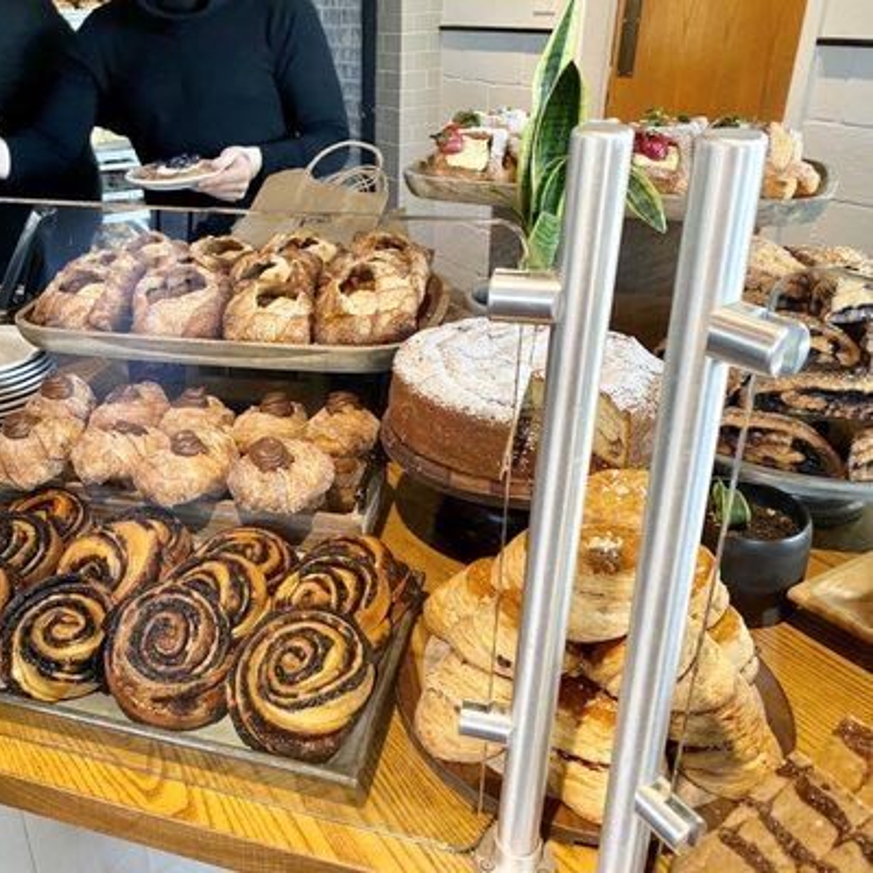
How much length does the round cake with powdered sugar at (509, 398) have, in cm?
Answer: 23.7 centimeters
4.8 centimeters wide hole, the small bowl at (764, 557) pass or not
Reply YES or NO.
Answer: NO
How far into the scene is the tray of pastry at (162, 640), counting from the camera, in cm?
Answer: 108.0 centimeters
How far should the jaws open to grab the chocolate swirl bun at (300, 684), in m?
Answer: 0.105 meters
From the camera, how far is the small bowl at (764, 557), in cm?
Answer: 110.9 centimeters
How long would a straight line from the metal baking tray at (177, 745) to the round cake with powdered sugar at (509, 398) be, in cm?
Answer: 40.9 centimeters
